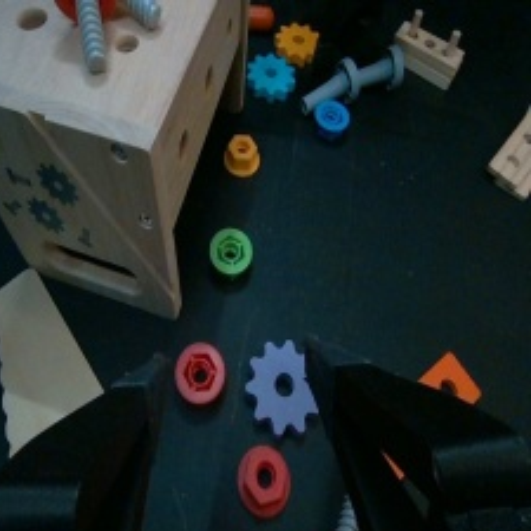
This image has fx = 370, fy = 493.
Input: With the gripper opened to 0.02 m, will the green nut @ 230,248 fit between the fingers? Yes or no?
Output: No
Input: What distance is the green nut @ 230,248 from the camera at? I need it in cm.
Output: 28.0
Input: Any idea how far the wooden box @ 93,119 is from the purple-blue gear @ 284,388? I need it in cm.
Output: 16.4
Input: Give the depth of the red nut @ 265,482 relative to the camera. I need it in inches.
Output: 8.8
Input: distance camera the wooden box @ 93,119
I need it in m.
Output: 0.168
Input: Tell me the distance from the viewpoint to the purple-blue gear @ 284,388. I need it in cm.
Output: 24.7
